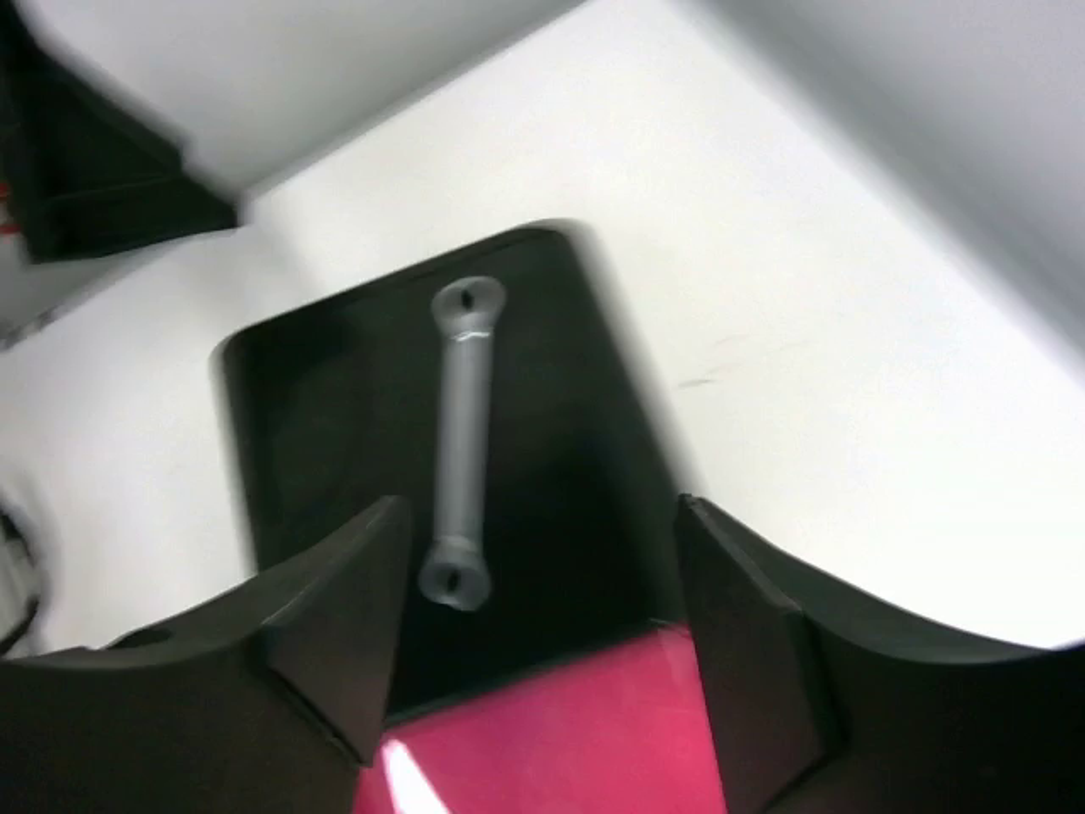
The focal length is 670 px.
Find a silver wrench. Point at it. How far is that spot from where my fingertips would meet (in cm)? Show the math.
Where the fingertips would meet: at (542, 512), depth ≈ 14.9 cm
Silver wrench: at (461, 441), depth ≈ 28.0 cm
Forward = object depth - fingertip depth = 28.0 - 14.9 = 13.1 cm
Right of the fingertips ≈ -3.6 cm
Down from the fingertips ≈ -1.1 cm
Straight-line distance = √(forward² + right² + down²) = √(13.1² + (-3.6)² + (-1.1)²) = 13.6 cm
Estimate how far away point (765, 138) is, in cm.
53.0
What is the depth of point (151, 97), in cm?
53.7
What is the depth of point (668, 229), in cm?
51.4
